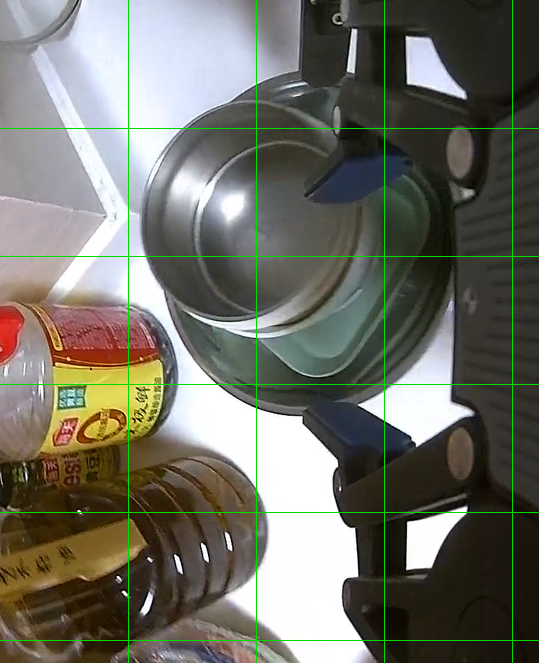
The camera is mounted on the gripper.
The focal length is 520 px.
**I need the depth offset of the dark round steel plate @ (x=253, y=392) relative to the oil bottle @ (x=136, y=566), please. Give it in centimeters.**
6.2 cm

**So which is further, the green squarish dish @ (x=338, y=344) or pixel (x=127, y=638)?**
The green squarish dish @ (x=338, y=344)

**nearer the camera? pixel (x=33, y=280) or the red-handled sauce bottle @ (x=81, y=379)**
The red-handled sauce bottle @ (x=81, y=379)

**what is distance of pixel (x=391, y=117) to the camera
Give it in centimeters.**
7.9 cm

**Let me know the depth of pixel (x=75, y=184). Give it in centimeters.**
34.9 cm

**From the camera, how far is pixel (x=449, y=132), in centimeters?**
6.5 cm

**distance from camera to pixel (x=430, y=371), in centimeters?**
29.1 cm

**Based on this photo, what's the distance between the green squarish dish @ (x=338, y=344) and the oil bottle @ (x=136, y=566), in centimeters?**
17.5 cm

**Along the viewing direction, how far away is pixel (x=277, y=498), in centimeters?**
34.7 cm

